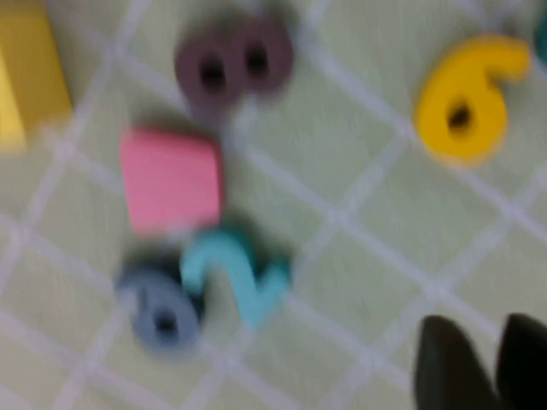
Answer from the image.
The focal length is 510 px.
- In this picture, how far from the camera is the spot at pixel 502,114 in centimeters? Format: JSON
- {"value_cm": 17.4}
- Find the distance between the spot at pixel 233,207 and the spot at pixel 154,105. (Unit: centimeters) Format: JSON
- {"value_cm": 5.0}
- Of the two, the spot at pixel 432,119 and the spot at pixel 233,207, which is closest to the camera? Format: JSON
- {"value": "spot at pixel 432,119"}
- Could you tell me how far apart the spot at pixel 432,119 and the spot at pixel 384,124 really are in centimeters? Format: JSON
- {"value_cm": 2.0}
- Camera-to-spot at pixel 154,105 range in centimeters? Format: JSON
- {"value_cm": 19.5}
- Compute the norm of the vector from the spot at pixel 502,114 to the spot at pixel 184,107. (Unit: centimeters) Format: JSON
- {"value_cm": 11.2}
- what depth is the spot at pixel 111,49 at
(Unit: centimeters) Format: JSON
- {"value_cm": 18.9}
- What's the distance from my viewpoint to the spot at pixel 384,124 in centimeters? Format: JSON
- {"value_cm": 19.2}
